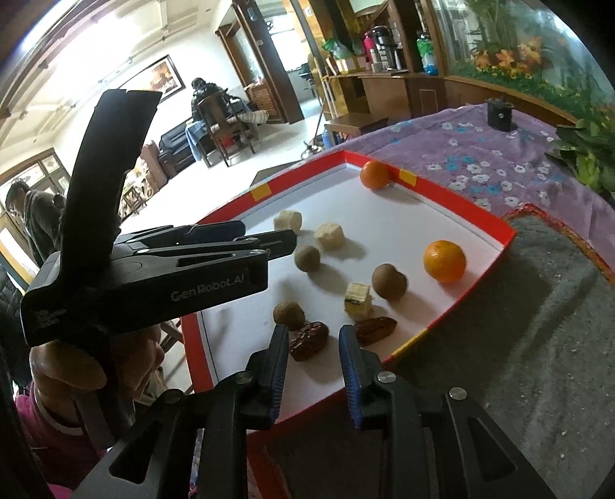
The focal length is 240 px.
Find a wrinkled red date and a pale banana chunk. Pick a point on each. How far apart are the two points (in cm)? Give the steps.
Wrinkled red date: at (308, 340), depth ≈ 14.8 cm
Pale banana chunk: at (288, 220), depth ≈ 22.4 cm
Gap in the image plane ≈ 9.6 cm
Depth gap = 22.4 - 14.8 = 7.6 cm
Straight-line distance = sqrt(gap in the image plane^2 + depth gap^2) = sqrt(9.6^2 + 7.6^2) = 12.2 cm
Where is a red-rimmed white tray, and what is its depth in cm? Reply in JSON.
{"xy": [477, 215], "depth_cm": 16.9}
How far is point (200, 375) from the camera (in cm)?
14.4
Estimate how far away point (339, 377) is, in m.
0.138
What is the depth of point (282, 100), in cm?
293.2
